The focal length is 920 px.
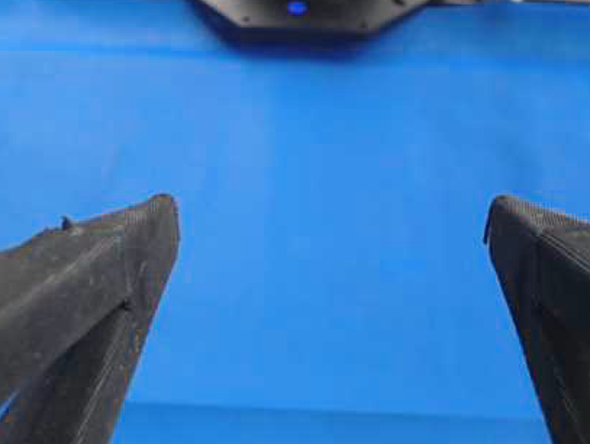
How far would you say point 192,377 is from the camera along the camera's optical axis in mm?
437

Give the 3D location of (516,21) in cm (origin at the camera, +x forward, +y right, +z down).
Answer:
(61.0, 14.9, -13.5)

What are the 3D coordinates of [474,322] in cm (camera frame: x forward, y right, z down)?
(46.7, 9.1, 5.1)

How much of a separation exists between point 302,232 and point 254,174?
51 millimetres

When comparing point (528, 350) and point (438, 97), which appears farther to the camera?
point (438, 97)

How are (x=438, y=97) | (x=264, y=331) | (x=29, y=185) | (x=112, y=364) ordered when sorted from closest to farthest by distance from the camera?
(x=112, y=364), (x=264, y=331), (x=29, y=185), (x=438, y=97)

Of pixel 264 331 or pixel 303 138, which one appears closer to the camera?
pixel 264 331

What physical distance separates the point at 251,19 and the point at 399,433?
0.287 metres

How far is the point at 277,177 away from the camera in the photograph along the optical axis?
0.526m

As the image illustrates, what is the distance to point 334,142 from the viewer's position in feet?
1.799

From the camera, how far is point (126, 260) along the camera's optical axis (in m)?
0.140

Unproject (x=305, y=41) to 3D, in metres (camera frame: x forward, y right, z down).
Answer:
(0.602, 0.007, -0.118)

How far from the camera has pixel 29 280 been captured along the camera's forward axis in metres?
0.115

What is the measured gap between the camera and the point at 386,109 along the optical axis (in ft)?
1.869

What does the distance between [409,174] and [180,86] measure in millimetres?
154

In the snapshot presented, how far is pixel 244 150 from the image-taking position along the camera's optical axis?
21.25 inches

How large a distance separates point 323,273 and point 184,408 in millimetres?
104

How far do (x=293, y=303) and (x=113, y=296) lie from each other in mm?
336

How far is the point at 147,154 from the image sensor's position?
0.534m

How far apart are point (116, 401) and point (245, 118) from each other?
0.427m

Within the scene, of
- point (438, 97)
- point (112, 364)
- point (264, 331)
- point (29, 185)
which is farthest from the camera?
point (438, 97)

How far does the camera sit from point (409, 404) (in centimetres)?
43.4
